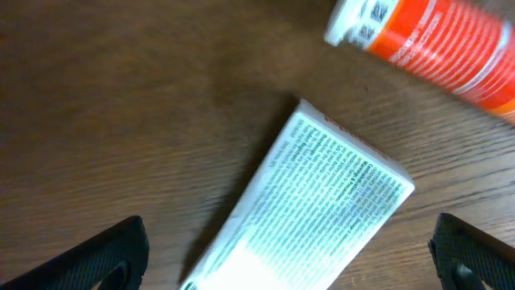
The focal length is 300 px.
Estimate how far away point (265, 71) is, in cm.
13.0
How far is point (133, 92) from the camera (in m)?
0.138
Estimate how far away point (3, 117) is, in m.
0.147
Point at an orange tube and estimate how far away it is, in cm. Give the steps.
Pixel: (399, 17)
Edge pixels: (454, 93), (490, 15)
Apparent span = √((490 − 454)² + (93 − 15)²) = 86 px
Physical span ≈ 2.7 cm
Distance from the camera = focal length × physical span ÷ apparent span = 300 × 2.7 ÷ 86 = 9.4 cm
